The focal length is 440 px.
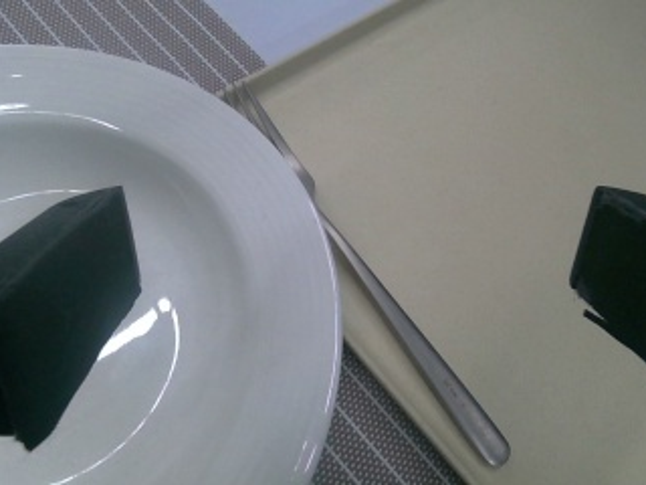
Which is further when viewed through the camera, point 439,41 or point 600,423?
point 439,41

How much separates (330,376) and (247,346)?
0.103 ft

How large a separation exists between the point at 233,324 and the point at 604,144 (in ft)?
0.76

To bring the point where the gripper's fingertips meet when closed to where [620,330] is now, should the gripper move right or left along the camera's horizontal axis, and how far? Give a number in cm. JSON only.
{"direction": "right", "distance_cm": 4.7}

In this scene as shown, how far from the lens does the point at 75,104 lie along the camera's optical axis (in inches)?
6.74

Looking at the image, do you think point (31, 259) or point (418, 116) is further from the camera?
point (418, 116)

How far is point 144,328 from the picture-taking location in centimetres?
16.6

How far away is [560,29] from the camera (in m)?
0.28

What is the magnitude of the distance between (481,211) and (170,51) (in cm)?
17.7

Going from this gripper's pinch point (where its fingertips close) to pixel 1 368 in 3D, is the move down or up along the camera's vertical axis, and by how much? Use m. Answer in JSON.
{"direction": "down", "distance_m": 0.021}

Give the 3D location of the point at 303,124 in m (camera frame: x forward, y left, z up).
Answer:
(0.219, 0.010, 0.059)

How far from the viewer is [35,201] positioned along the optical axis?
17.3cm

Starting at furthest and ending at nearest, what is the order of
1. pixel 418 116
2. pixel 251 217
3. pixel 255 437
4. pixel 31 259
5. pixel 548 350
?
pixel 418 116 > pixel 548 350 > pixel 251 217 > pixel 255 437 > pixel 31 259

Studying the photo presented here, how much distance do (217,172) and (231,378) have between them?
0.08 meters

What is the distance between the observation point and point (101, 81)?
17.4 cm

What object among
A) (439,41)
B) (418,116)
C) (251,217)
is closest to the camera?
(251,217)

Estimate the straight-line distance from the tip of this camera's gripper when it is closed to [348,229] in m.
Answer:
0.09

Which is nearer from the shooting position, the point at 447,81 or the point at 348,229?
the point at 348,229

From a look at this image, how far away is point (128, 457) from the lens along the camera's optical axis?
0.487 ft

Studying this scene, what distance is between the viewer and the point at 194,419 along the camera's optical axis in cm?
15.2

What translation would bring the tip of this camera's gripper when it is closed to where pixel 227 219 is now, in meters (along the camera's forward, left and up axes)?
(0.060, 0.042, 0.004)

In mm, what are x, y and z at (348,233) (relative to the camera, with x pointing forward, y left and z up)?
(199, -11, 4)

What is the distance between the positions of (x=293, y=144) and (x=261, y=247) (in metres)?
0.07

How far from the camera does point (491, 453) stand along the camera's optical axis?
0.562 feet

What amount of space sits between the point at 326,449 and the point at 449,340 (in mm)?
68

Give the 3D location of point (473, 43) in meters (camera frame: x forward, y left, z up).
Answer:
(0.261, -0.090, 0.119)

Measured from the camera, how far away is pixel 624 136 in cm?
25.4
